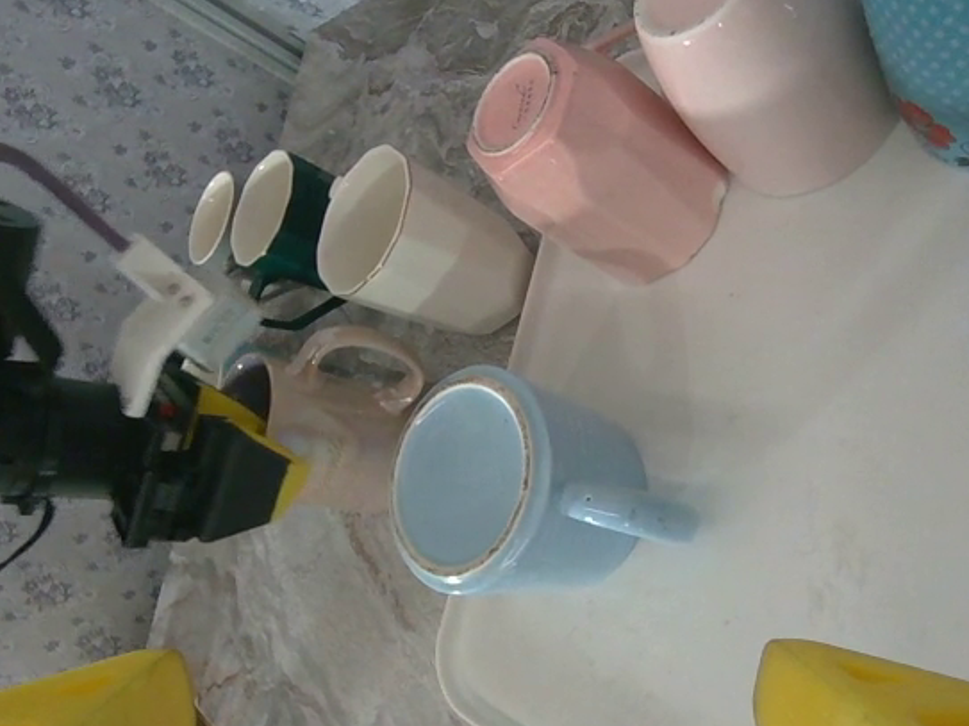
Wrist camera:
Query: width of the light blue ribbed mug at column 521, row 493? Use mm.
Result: About 121 mm.
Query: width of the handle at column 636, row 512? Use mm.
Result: About 17 mm.
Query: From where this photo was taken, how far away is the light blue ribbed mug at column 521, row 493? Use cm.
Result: About 28.1 cm.
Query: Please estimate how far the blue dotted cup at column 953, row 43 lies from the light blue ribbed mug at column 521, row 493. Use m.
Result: About 0.203 m.
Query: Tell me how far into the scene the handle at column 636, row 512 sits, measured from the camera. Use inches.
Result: About 10.4 in.
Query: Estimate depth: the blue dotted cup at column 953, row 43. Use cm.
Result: About 20.7 cm.
